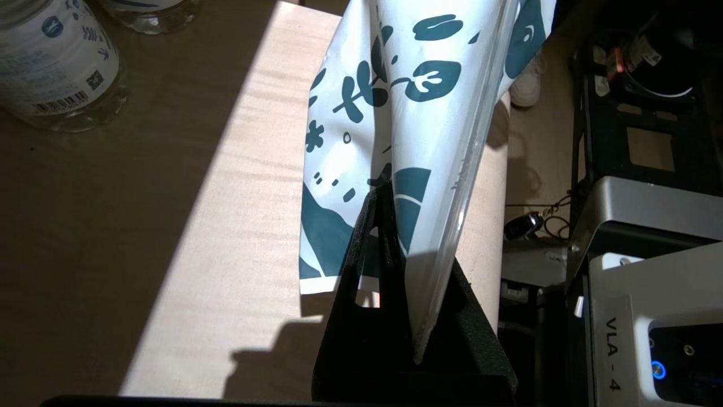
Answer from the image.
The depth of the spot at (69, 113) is 21.1 centimetres.
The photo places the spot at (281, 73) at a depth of 27.0 centimetres.
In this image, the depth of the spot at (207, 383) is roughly 19.4 centimetres.
